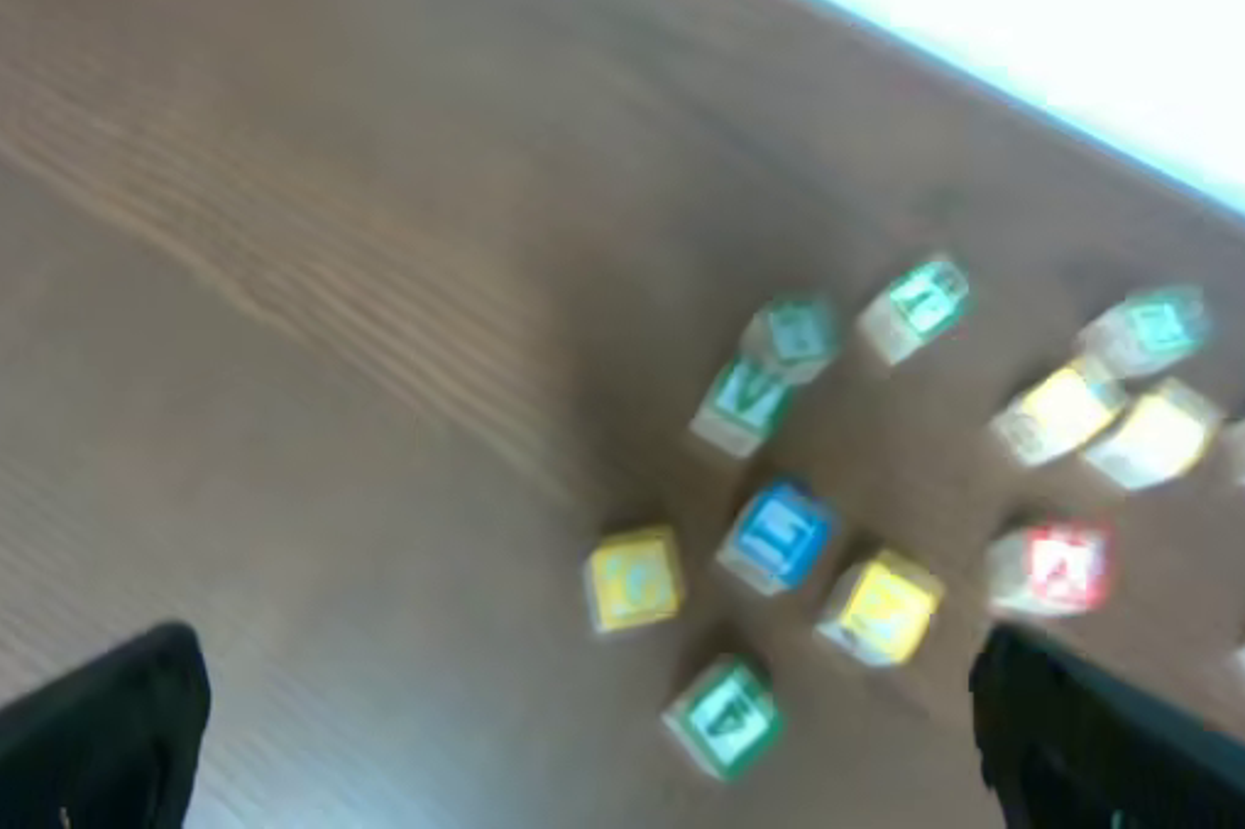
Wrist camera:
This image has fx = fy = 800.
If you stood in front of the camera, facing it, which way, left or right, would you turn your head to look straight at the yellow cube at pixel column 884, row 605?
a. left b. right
a.
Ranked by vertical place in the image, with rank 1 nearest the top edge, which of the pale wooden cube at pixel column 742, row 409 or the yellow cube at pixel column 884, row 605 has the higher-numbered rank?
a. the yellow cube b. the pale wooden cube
a.
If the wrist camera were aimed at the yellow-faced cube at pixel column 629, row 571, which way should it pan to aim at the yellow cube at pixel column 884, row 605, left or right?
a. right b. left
a.
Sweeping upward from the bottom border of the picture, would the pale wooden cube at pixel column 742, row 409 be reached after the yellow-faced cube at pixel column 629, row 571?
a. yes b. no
a.
